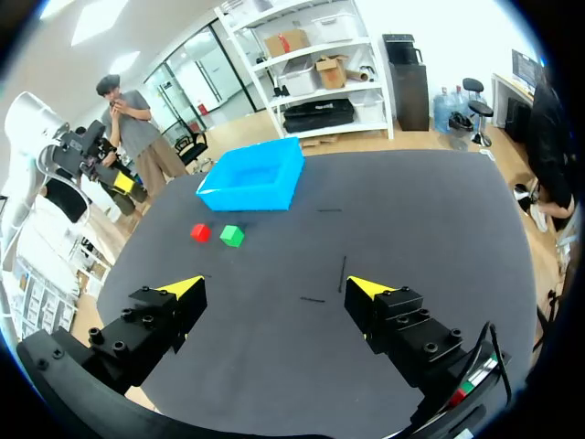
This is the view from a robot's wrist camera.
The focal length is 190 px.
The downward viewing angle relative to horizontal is 47°.
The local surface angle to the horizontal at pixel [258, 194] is 87°.
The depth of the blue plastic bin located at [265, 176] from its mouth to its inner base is 0.070m.
